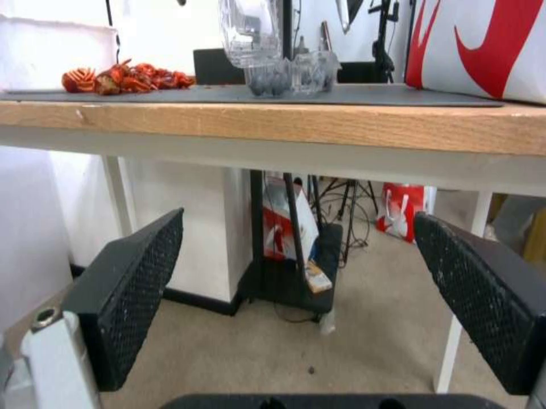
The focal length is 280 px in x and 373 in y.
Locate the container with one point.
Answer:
(289, 79)

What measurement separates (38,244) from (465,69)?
1672 millimetres

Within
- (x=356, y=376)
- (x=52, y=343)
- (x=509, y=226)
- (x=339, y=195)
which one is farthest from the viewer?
(x=339, y=195)

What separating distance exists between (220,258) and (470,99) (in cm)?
102.3

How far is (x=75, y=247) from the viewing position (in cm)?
146.4

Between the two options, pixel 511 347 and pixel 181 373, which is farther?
pixel 181 373

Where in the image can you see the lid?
(249, 25)

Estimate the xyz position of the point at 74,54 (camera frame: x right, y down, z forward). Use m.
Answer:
(-0.359, -0.208, 0.496)

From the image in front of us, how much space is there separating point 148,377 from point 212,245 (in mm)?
432

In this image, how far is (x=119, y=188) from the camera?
114.6 centimetres

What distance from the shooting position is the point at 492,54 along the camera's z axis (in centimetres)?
25.6

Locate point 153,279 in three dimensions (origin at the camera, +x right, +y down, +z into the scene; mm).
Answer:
(-41, 18, 94)

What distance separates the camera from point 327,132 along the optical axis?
0.762 ft

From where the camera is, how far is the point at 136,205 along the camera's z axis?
1.23m

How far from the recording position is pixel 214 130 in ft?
0.87

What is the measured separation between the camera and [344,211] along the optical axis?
6.664ft

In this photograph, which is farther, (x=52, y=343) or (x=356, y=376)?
(x=356, y=376)

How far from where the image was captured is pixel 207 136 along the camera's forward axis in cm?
27.1

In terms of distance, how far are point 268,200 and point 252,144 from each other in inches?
40.10
